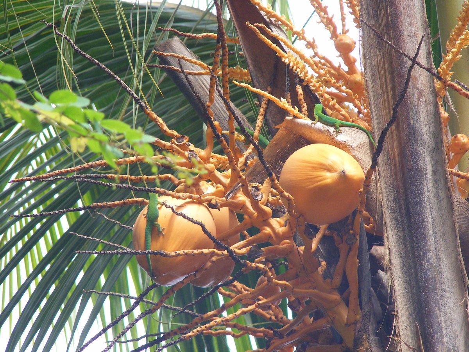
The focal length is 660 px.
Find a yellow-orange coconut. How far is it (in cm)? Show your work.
Pixel: (174, 240)
Edge pixels: (154, 279), (195, 202)
Apparent size = sqrt((195 - 154)^2 + (279 - 202)^2) = 87 px
Real size ≈ 19.9 cm
Depth = focal length * real size / apparent size = 660 * 19.9 / 87 = 151.0 cm
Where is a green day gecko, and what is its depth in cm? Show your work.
Pixel: (150, 225)
Edge pixels: (150, 276), (153, 193)
Apparent size = sqrt((153 - 150)^2 + (276 - 193)^2) = 83 px
Real size ≈ 18.8 cm
Depth = focal length * real size / apparent size = 660 * 18.8 / 83 = 149.5 cm
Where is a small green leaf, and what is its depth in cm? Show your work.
Pixel: (115, 126)
Edge pixels: (101, 123), (129, 128)
Apparent size = sqrt((129 - 101)^2 + (128 - 123)^2) = 28 px
Real size ≈ 4.0 cm
Depth = focal length * real size / apparent size = 660 * 4.0 / 28 = 94.3 cm
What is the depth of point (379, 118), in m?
1.54
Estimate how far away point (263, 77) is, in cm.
176.0
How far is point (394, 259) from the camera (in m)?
1.45
